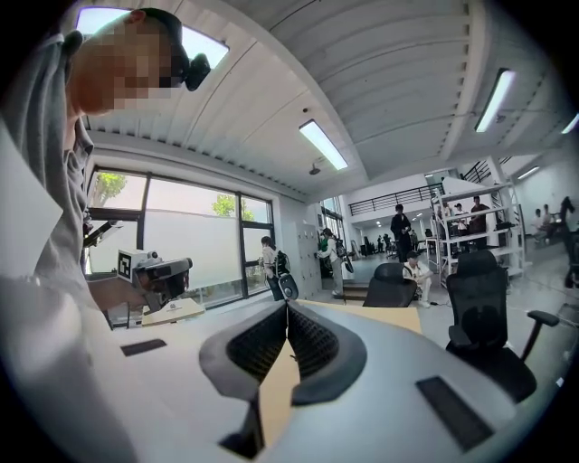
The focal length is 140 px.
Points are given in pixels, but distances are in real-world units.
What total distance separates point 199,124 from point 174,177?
1.024 meters

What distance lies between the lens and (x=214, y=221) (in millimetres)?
2327

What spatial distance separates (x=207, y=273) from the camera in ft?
6.909

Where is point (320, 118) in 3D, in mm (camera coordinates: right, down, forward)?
(430, -1503, 1434)

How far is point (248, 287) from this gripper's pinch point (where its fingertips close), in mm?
2871

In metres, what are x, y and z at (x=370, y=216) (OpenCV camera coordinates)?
(3.053, -0.645, 4.575)

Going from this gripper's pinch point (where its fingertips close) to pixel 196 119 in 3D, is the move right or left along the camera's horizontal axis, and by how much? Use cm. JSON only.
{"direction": "left", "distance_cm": 109.0}

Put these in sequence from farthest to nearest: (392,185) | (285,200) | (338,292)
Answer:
(392,185) > (285,200) > (338,292)

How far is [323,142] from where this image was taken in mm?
1489

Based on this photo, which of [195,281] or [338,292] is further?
[338,292]

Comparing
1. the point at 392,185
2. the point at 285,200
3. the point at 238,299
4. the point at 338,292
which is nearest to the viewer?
the point at 238,299

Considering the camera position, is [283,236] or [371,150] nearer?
[371,150]

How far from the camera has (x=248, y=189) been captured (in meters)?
2.680

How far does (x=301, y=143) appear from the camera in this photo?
191.9 cm

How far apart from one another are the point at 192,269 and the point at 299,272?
2031mm

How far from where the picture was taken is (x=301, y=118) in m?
1.451

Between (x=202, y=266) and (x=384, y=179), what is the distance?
165.54 inches

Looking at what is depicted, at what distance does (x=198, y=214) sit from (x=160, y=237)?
0.722 meters

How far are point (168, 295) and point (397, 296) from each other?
1.330m

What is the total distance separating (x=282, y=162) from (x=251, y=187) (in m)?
0.804

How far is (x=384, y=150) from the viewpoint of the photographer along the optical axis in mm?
2019

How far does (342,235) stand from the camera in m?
4.977

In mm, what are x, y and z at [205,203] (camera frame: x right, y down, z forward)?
(-1467, -544, 2226)

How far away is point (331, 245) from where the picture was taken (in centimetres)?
288.0

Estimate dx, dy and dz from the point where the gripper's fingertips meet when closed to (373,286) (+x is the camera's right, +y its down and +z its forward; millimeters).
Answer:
(818, 441, 1023)

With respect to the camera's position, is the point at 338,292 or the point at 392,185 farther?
the point at 392,185

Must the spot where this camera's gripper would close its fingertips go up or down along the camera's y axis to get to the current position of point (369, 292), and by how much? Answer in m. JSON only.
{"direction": "down", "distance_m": 0.505}
